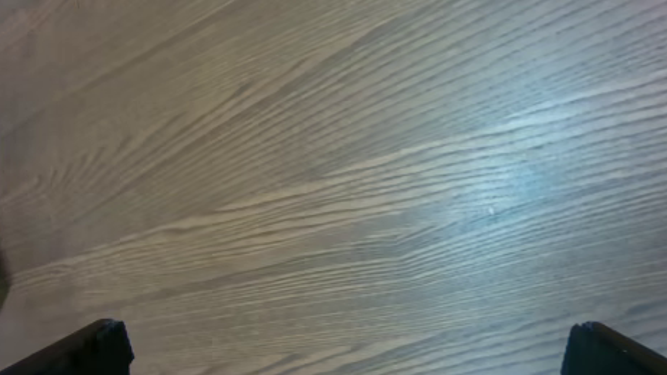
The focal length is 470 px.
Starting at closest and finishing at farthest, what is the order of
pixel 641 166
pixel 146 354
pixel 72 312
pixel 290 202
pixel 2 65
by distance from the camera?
1. pixel 641 166
2. pixel 290 202
3. pixel 146 354
4. pixel 72 312
5. pixel 2 65

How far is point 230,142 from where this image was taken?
1.682 ft

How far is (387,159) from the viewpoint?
43.2 cm

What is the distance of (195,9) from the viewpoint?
538mm

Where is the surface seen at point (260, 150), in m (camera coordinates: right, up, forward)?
(-0.076, 0.039, 0.495)

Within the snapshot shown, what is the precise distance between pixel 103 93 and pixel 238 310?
1.097ft

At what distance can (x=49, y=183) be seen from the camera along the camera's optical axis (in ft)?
2.132

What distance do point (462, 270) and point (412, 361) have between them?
0.095 metres

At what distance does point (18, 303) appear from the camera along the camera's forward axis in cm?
67.6

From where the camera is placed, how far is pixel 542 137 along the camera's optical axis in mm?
372

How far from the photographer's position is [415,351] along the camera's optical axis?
41.8 cm

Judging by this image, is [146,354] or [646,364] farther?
[146,354]

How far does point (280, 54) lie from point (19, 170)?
45.6 centimetres

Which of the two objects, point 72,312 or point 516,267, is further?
point 72,312

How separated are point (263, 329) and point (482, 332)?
222 millimetres

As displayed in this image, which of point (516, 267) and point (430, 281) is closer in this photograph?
point (516, 267)

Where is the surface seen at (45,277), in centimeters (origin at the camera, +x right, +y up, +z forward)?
(-39.2, -12.3, 64.9)

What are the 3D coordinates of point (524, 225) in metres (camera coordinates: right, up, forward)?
(0.156, -0.031, 0.378)

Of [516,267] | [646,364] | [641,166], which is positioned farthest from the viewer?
[516,267]

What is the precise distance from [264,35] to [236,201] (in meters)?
0.179

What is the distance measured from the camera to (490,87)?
0.391 m

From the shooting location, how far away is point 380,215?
434 millimetres

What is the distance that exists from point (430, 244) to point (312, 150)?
0.148m
